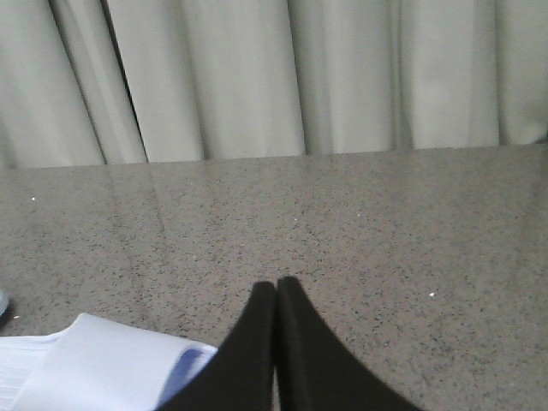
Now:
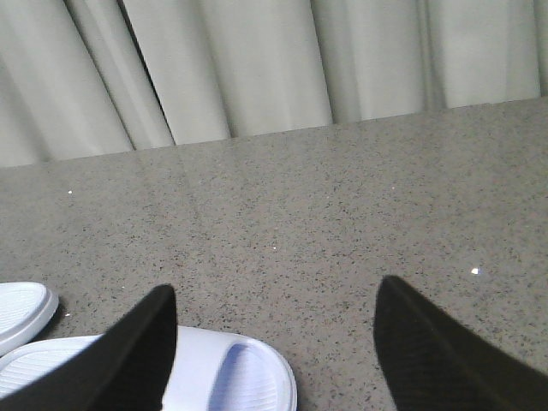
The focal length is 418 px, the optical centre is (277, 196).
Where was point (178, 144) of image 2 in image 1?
[151, 161]
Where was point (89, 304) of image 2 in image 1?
[41, 307]
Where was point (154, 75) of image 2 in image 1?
[134, 92]
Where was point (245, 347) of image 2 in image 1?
[200, 353]
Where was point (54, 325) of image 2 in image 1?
[2, 326]
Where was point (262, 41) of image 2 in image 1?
[243, 69]
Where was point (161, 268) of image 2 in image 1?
[120, 277]
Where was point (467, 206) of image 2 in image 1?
[427, 236]
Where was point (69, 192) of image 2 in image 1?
[33, 198]
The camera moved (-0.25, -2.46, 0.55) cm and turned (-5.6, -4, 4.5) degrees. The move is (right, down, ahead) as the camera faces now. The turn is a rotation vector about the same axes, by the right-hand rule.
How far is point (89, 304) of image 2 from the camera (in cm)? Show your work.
In image 1: (41, 307)
Lens distortion: small
With the camera's turn undone = (41, 307) rotated by (5.6, 4, -4.5) degrees = (90, 277)
Parallax in y = 277 - 304 = -27 px
Pixels from centre = 277 - 196 = 81 px
Depth = (focal length * move down - pixels from centre * move ahead) / parallax = (418 * (-2.46) - 81 * 0.55) / (-27) = (-1028.28 - 44.55) / (-27) = -1072.83 / (-27) = 39.7 cm
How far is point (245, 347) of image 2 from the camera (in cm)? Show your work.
In image 1: (200, 353)
Lens distortion: small
With the camera's turn undone = (200, 353) rotated by (5.6, 4, -4.5) degrees = (242, 311)
Parallax in y = 311 - 347 = -36 px
Pixels from centre = 311 - 196 = 115 px
Depth = (focal length * move down - pixels from centre * move ahead) / parallax = (418 * (-2.46) - 115 * 0.55) / (-36) = (-1028.28 - 63.25) / (-36) = -1091.53 / (-36) = 30.3 cm
